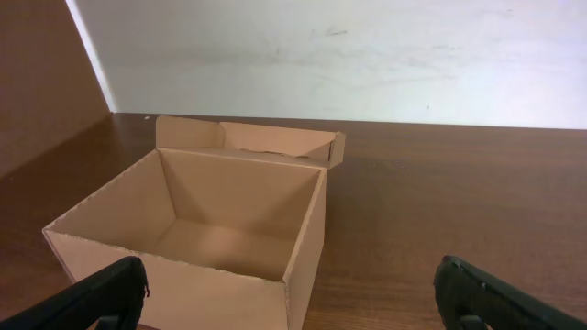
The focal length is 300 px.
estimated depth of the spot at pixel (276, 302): 18.3 cm.
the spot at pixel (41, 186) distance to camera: 45.7 cm.
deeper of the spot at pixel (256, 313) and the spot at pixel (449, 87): The spot at pixel (449, 87).
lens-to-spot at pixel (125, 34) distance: 61.5 cm.
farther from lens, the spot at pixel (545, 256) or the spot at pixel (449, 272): The spot at pixel (545, 256).
